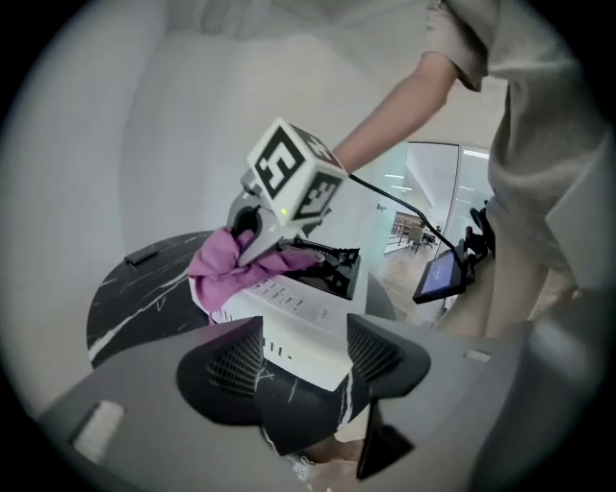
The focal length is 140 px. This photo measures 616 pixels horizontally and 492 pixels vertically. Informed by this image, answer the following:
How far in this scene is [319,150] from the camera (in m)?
0.115

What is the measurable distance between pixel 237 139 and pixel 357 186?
1.275 metres

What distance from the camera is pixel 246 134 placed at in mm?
742

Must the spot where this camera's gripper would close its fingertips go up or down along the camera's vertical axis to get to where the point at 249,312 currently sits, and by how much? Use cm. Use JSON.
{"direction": "down", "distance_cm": 2.4}

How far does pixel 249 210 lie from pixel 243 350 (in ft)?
0.535

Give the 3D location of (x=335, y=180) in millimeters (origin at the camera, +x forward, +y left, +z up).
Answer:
(130, -26, 62)

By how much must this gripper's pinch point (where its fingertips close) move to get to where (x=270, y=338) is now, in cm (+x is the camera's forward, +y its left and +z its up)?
(2.9, 4.8, -4.9)

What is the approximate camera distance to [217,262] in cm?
16.9

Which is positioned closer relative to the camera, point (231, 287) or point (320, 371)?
point (320, 371)

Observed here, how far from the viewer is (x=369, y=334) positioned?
6.9cm

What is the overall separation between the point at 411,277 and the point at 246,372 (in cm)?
299.1

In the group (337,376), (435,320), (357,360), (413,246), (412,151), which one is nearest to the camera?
(357,360)

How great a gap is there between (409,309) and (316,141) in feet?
6.600

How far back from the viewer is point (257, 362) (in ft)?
0.239

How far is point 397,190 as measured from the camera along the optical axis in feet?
7.170

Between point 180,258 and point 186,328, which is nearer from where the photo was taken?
point 186,328

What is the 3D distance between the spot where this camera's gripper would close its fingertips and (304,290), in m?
0.086

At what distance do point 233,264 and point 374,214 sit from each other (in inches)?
82.67

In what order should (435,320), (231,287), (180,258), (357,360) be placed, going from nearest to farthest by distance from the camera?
(357,360)
(231,287)
(180,258)
(435,320)

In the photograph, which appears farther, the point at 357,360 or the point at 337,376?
the point at 337,376

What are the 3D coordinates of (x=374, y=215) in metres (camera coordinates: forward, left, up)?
(1.950, -0.957, 0.426)

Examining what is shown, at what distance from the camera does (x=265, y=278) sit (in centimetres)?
20.5

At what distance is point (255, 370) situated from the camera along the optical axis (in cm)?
6.9

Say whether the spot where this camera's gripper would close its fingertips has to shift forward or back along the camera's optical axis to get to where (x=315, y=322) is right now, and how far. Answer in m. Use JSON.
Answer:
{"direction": "forward", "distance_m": 0.033}

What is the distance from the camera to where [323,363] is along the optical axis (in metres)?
0.117

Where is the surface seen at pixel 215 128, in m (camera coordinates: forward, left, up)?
(0.625, 0.546, 0.690)

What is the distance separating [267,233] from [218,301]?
109 mm
